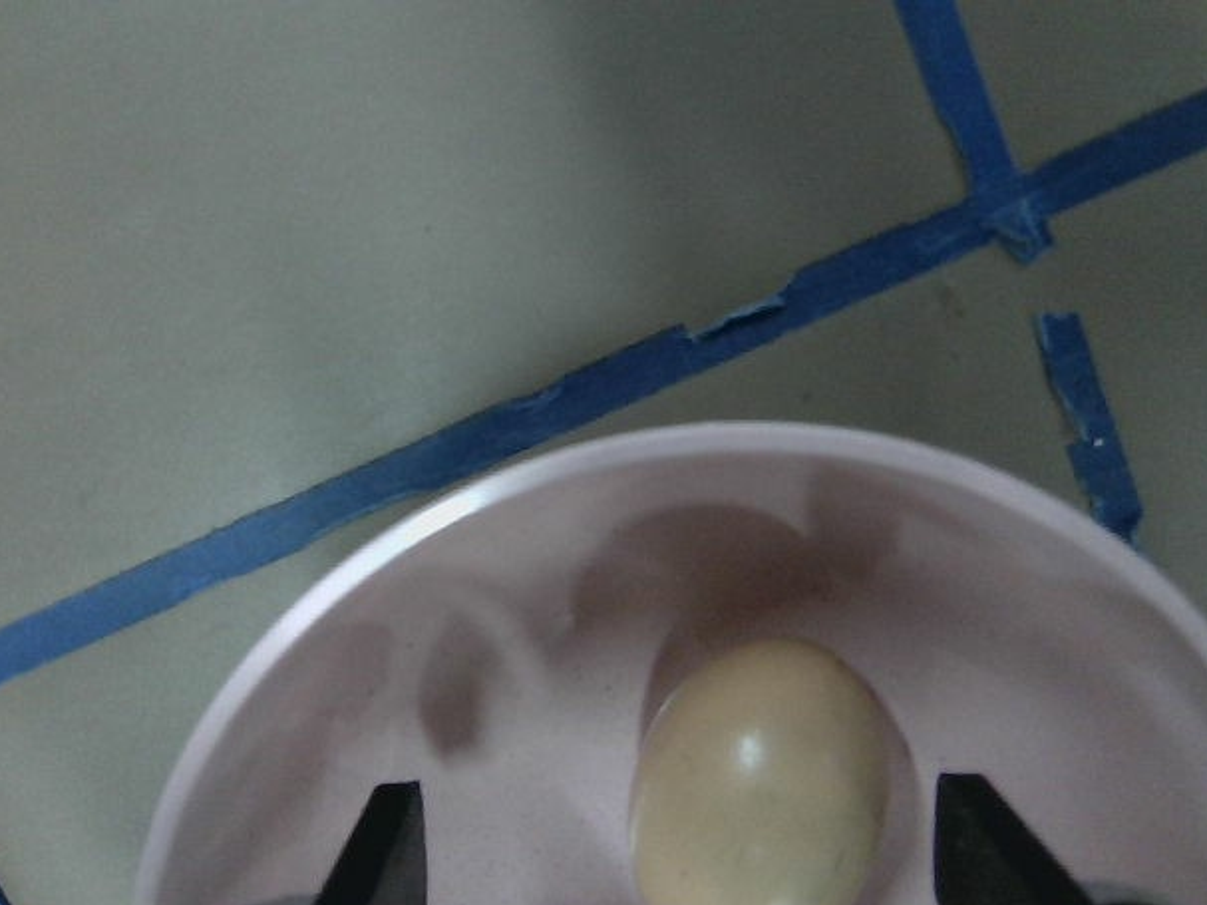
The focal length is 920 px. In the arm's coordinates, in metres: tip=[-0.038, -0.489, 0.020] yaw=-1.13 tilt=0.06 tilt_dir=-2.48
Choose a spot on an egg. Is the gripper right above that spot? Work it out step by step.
Egg: at (762, 794)
Where the gripper would land: (673, 810)
Gap right in the picture ≈ 0.012 m
Gap up in the picture ≈ 0.010 m
Picture right, in the arm's axes = (cos(yaw), sin(yaw)) = (cos(-1.13), sin(-1.13)) = (0.427, -0.904)
Picture up, in the arm's axes = (-sin(yaw), cos(yaw)) = (0.904, 0.427)
Move = gap right × picture right + gap up × picture up = 0.012 × (0.427, -0.904) + 0.010 × (0.904, 0.427) = (0.014, -0.007) m
New position = tip + move = (-0.038, -0.489) + (0.014, -0.007) = (-0.024, -0.496) m
Distance to move = √(0.014² + (-0.007)²) = 0.016 m
Lined up (within 0.02 m)? 0.016 < 0.02, so yes
